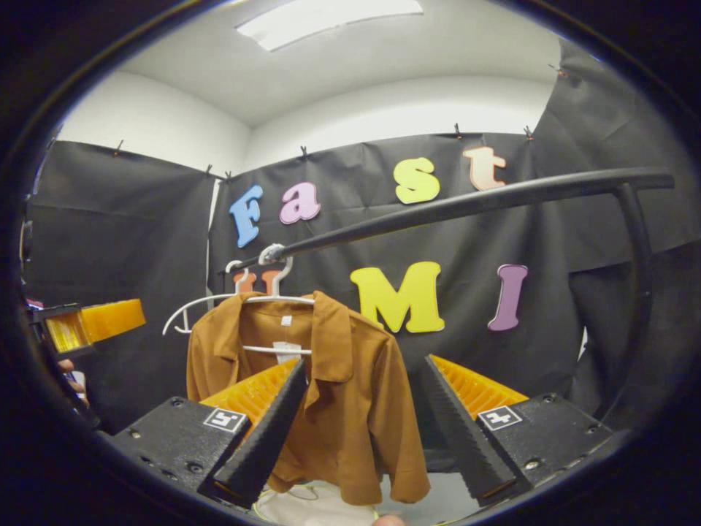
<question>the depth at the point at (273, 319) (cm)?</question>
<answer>35.8 cm, roughly.</answer>
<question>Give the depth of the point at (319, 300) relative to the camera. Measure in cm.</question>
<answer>Somewhere near 33.2 cm.</answer>
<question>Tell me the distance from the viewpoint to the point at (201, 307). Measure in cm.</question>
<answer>The point at (201, 307) sits about 87.0 cm away.</answer>
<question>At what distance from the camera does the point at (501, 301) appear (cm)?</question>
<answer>Somewhere near 74.2 cm.</answer>
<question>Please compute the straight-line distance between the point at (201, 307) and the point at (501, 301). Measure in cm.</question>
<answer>Just about 124.5 cm.</answer>
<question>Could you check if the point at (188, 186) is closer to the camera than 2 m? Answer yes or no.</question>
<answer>Yes.</answer>
